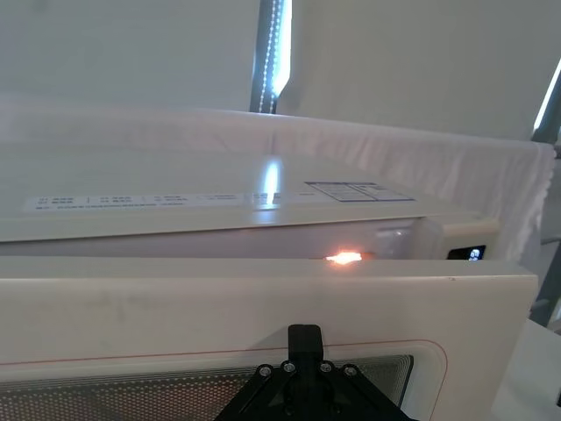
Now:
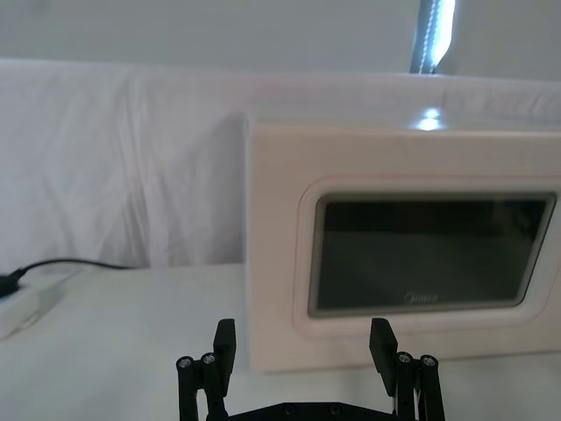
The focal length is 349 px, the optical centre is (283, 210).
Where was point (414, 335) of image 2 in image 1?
out of view
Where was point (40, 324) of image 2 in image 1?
out of view
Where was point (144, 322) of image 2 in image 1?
out of view
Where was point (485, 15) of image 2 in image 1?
[321, 52]
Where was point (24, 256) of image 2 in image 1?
out of view
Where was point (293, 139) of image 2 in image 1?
out of view
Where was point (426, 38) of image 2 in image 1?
[265, 68]
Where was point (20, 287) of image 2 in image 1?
out of view
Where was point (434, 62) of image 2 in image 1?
[275, 94]
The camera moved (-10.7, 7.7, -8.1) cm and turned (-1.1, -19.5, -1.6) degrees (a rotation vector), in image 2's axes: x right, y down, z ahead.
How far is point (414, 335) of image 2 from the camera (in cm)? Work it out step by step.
Match in image 1: out of view, so can't triangulate
Estimated depth ≈ 34.5 cm
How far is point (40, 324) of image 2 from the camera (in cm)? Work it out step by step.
Match in image 1: out of view, so can't triangulate
Estimated depth ≈ 40.9 cm
